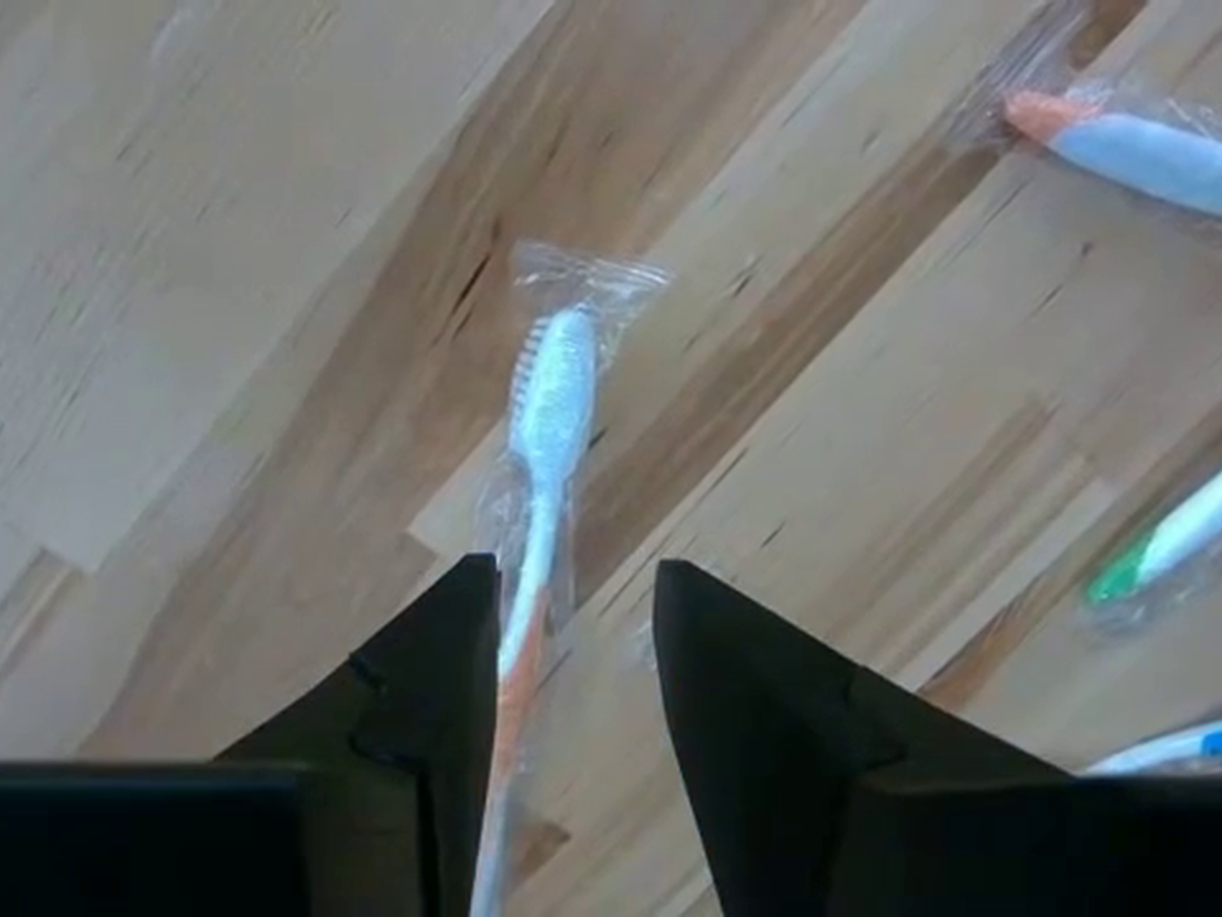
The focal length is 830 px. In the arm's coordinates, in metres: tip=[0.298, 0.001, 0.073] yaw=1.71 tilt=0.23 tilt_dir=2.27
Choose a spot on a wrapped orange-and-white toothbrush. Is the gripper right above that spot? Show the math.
Wrapped orange-and-white toothbrush: pixel (543, 472)
Spot straight below the gripper: (489, 485)
Gap right in the image ≈ 0.010 m
Gap up in the image ≈ 0.003 m
Image right, in the arm's axes = (cos(yaw), sin(yaw)) = (cos(1.71), sin(1.71)) = (-0.139, 0.990)
Image up, in the arm's axes = (-sin(yaw), cos(yaw)) = (-0.990, -0.139)
Move = gap right × image right + gap up × image up = 0.010 × (-0.139, 0.990) + 0.003 × (-0.990, -0.139) = (-0.004, 0.009) m
Target = tip + move = (0.298, 0.001) + (-0.004, 0.009) = (0.294, 0.010) m
Distance to move = √((-0.004)² + 0.009²) = 0.010 m
Lined up (within 0.02 m)? 0.010 < 0.02, so yes
